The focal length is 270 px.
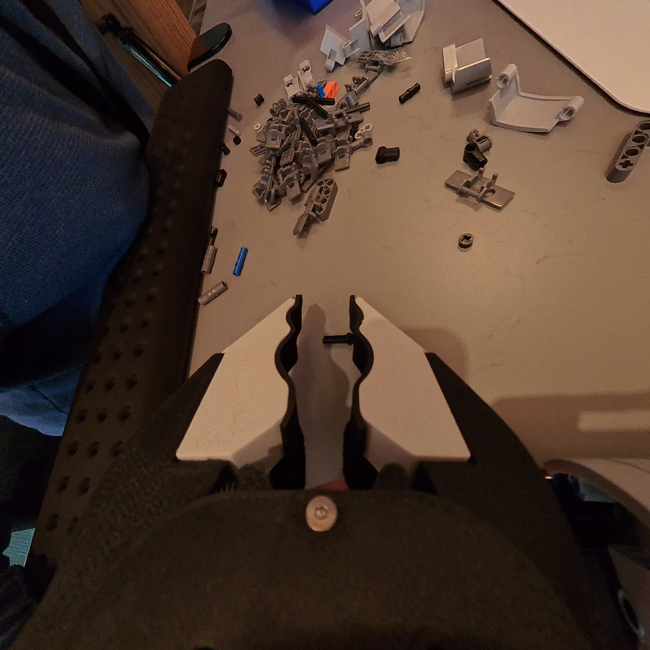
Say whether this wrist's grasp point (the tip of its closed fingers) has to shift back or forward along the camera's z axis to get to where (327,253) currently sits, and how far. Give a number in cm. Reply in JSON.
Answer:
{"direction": "forward", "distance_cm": 3.7}

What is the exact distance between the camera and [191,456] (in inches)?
2.45

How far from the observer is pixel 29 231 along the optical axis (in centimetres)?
17.4

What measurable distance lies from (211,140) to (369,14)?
17.8 centimetres

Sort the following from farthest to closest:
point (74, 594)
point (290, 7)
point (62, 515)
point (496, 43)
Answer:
point (290, 7), point (496, 43), point (62, 515), point (74, 594)

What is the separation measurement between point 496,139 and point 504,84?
0.088 feet

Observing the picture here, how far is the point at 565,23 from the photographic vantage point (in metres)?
0.174

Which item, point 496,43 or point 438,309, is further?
point 496,43

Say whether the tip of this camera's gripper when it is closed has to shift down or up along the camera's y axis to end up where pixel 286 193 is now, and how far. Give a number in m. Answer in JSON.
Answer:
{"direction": "up", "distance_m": 0.092}

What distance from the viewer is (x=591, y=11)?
0.557 feet

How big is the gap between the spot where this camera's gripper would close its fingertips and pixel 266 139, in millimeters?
158

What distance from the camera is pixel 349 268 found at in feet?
0.586

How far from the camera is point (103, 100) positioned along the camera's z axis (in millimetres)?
243

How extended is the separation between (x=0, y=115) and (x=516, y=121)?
0.996 feet

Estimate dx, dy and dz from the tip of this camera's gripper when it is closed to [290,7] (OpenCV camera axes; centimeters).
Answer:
(-4.2, -36.7, 17.6)

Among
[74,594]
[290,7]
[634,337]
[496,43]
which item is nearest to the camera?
[74,594]

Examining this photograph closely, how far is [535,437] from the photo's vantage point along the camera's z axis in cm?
11.6

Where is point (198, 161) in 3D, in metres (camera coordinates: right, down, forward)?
(-0.119, -0.154, 0.256)

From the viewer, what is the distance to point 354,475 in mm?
137

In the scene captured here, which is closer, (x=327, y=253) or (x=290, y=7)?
(x=327, y=253)

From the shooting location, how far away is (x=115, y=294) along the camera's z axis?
23.0 cm

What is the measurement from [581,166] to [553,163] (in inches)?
0.50

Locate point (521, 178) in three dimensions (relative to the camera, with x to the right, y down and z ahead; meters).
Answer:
(0.112, -0.083, 0.155)

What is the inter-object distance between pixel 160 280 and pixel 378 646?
0.771 ft

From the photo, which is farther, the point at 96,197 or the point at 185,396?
the point at 96,197

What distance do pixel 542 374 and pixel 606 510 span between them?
56 mm

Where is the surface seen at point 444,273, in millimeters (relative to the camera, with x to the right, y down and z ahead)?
(68, -29, 154)
